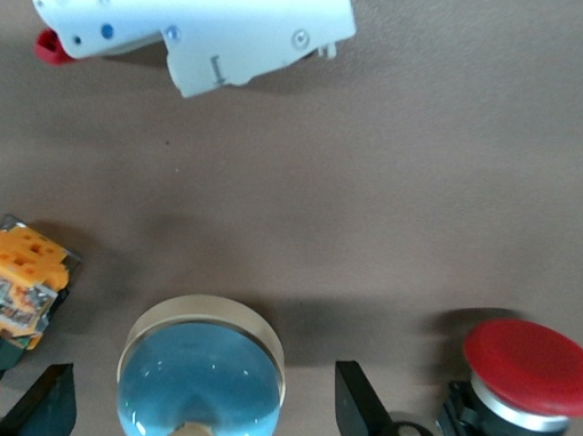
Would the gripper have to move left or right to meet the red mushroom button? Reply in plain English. Right, judging by the image.
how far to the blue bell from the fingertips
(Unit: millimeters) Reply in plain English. Roughly 23 mm.
